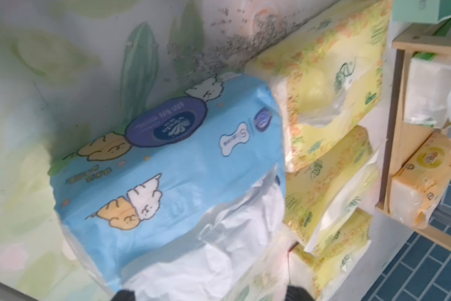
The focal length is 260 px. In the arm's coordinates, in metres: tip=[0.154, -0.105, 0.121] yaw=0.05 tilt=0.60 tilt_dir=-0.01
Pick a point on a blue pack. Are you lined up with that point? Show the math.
Blue pack: at (168, 176)
Where the gripper would land, going straight down: (147, 198)
Gap right in the picture ≈ 0.012 m
Gap up in the picture ≈ 0.007 m
Picture right, in the arm's axes = (cos(yaw), sin(yaw)) = (cos(0.05), sin(0.05)) = (0.999, 0.050)
Picture up, in the arm's axes = (-sin(yaw), cos(yaw)) = (-0.050, 0.999)
Move = gap right × picture right + gap up × picture up = 0.012 × (0.999, 0.050) + 0.007 × (-0.050, 0.999) = (0.012, 0.008) m
Goal = tip + move = (0.154, -0.105) + (0.012, 0.008) = (0.166, -0.097) m
Distance to move = √(0.012² + 0.008²) = 0.014 m
Lined up (within 0.02 m)? 0.014 < 0.02, so yes
